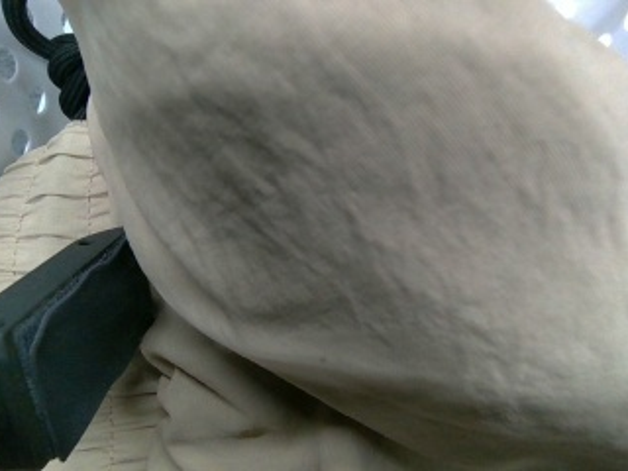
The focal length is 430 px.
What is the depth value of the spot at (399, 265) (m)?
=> roughly 0.052 metres
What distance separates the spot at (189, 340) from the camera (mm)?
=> roughly 75 millimetres
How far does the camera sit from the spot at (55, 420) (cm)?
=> roughly 6.1 centimetres
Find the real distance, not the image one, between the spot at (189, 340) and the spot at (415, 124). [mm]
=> roughly 53 millimetres
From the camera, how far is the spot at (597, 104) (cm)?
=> roughly 4.7 centimetres
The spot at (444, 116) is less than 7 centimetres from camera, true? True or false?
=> true
